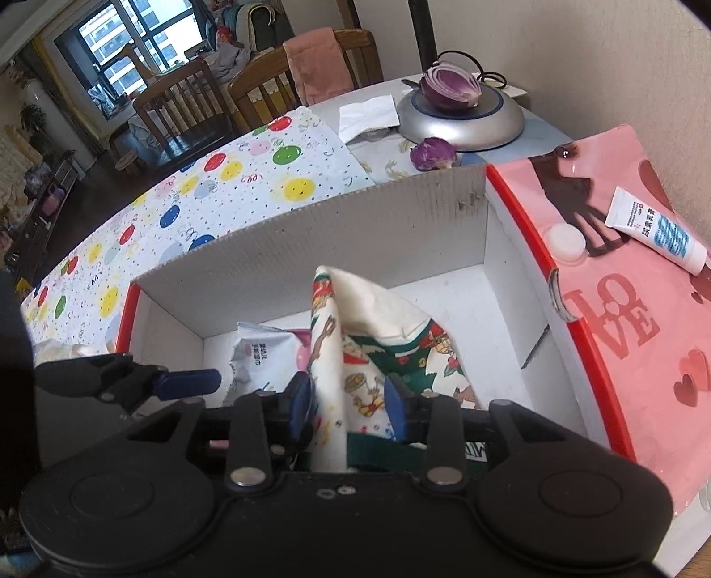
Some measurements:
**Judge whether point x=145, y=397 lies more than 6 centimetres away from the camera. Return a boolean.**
True

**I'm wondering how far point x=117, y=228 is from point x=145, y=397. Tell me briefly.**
The distance separating point x=145, y=397 and point x=117, y=228 is roughly 49 centimetres.

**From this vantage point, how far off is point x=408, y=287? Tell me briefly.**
Point x=408, y=287 has a depth from the camera of 28 centimetres.

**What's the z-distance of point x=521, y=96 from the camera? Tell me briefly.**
From the lens, point x=521, y=96 is about 43 centimetres away.

